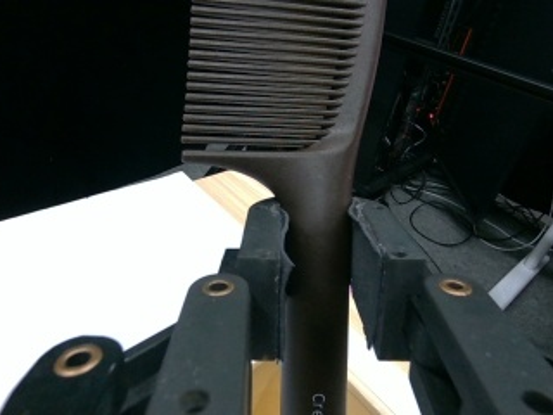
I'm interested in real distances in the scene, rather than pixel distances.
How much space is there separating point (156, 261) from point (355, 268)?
11.97 inches

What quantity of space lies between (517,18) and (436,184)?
0.814 m

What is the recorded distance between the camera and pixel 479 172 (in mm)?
1502

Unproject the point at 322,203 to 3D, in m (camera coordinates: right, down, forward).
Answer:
(0.012, -0.001, 0.096)

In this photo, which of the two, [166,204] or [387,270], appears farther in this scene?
[166,204]

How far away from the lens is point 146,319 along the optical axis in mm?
311

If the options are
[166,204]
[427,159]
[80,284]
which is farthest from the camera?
[427,159]

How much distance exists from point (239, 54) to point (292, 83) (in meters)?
0.015

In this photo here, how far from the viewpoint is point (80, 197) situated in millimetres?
445

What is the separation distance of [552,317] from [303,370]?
1548mm

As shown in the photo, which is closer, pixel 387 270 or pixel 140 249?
pixel 387 270

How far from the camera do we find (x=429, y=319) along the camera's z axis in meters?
0.066

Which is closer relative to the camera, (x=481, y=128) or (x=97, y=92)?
(x=97, y=92)

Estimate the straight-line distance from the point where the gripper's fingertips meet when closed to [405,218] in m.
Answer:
1.630

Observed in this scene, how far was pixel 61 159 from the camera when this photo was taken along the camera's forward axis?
0.411 metres

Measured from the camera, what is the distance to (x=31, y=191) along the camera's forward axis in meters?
0.409

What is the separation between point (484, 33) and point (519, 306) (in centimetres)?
108.7

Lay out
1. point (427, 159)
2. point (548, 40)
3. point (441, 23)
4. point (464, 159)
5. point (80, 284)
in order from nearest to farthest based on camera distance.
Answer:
point (80, 284), point (548, 40), point (441, 23), point (464, 159), point (427, 159)

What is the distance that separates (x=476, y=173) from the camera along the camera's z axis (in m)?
1.529

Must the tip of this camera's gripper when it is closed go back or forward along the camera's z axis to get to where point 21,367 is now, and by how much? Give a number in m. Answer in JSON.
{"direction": "forward", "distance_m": 0.155}

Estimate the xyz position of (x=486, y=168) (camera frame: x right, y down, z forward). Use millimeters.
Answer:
(831, -153, 1460)

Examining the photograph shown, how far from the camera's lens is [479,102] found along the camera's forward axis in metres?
1.524

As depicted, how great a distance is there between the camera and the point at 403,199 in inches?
69.69

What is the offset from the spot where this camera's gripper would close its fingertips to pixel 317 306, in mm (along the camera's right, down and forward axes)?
(-1, 18, -14)

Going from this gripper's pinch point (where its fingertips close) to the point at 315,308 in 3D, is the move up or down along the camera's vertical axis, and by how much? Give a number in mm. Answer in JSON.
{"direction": "down", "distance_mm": 18}

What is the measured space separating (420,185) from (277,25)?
1917mm

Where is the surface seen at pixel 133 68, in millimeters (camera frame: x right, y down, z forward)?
(-152, -149, 403)
